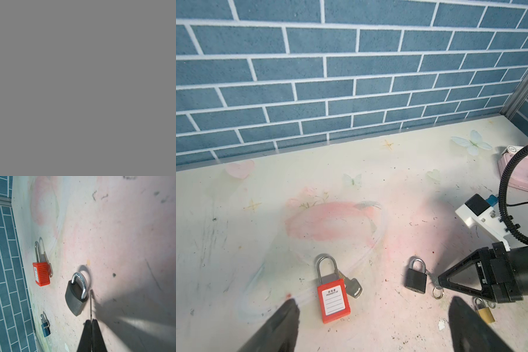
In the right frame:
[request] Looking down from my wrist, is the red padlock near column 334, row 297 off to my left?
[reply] Yes.
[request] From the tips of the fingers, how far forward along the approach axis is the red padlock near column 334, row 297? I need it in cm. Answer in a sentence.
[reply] The approach-axis offset between the TCP and the red padlock near column 334, row 297 is 13.0 centimeters.
